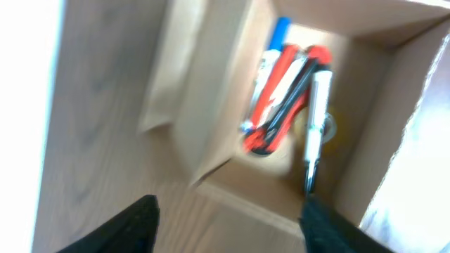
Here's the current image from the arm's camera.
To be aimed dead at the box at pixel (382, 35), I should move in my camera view up.
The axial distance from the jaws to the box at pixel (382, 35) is 0.151 m.
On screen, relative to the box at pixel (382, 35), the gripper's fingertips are lower.
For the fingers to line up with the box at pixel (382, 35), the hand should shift 0.142 m right.
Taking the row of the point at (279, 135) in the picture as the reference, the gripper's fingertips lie below it.
